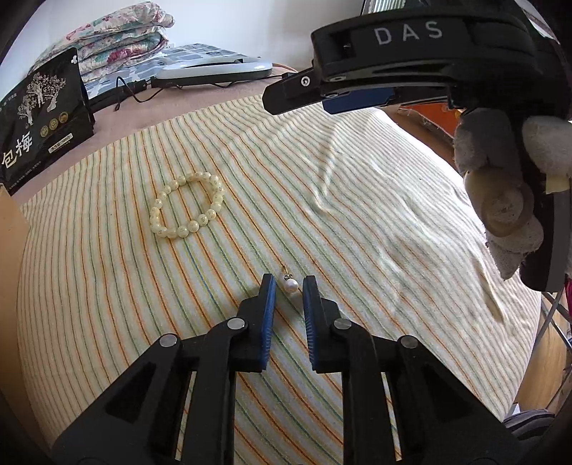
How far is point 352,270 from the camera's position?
14.0 cm

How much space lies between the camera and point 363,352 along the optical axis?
0.06 metres

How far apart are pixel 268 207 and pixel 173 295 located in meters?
0.09

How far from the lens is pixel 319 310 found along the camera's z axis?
8.8 cm

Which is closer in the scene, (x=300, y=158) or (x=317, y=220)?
(x=317, y=220)

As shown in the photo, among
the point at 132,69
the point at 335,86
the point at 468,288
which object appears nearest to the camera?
the point at 335,86

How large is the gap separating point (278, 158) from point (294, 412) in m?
0.19

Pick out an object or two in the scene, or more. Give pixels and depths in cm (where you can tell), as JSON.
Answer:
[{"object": "pearl", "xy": [291, 284], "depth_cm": 12.5}, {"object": "striped cloth", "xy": [357, 200], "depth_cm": 18.0}, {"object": "bracelet", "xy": [187, 209]}]

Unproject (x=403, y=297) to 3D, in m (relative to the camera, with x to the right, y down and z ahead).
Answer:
(0.080, 0.050, 0.131)

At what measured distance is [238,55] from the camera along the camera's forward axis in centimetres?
63.5

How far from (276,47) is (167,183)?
5.966ft

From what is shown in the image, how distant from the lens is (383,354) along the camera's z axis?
0.06m

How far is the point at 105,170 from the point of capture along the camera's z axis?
0.16 metres

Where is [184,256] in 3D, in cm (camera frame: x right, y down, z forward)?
(-6.4, 1.9, 12.7)

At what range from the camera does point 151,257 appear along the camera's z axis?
0.12m

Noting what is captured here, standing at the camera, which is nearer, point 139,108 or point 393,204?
point 393,204

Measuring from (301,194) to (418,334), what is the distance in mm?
136

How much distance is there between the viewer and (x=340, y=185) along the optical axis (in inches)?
7.46
